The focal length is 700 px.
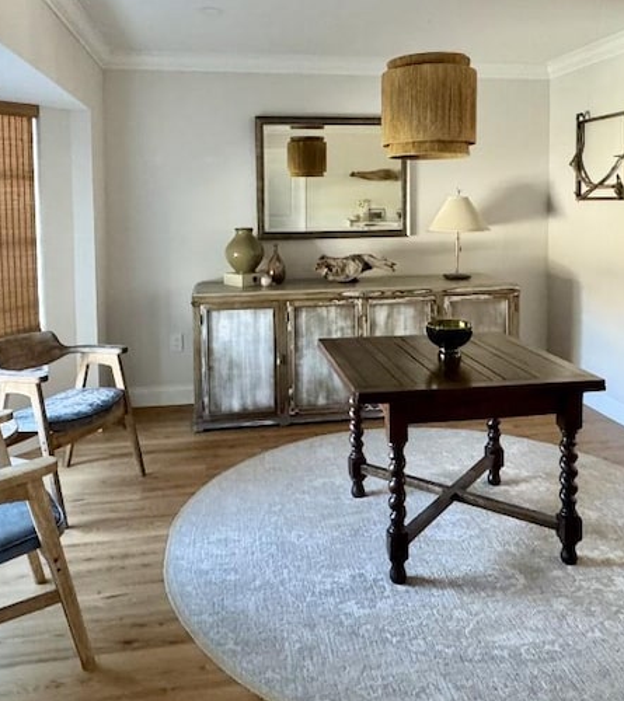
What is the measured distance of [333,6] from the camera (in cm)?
344

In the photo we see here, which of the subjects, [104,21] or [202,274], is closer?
[104,21]

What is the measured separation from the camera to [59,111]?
411 cm

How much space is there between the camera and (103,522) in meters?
3.13

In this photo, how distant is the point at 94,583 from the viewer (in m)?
2.65

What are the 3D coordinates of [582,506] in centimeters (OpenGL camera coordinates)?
(121, -69, -321)

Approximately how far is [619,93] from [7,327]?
394cm

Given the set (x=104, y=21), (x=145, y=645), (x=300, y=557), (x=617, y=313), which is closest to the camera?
(x=145, y=645)

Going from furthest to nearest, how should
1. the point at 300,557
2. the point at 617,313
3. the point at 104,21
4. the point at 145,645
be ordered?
the point at 617,313, the point at 104,21, the point at 300,557, the point at 145,645

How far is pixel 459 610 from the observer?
2.45m

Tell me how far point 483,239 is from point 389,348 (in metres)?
2.30

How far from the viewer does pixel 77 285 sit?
14.2 feet

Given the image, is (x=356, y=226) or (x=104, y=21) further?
(x=356, y=226)

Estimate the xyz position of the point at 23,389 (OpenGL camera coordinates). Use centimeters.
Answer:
(-127, -17, -308)

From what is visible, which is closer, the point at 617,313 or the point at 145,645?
the point at 145,645

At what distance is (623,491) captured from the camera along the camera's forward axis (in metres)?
3.38

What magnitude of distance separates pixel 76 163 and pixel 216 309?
1.24 meters

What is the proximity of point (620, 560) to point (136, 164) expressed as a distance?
3.65 m

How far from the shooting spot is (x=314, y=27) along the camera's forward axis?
385 centimetres

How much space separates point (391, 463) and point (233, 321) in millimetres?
1950

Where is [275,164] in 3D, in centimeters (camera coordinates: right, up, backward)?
(-25, 129, -475)

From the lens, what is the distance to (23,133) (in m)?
4.01

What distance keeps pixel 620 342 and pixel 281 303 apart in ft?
7.07
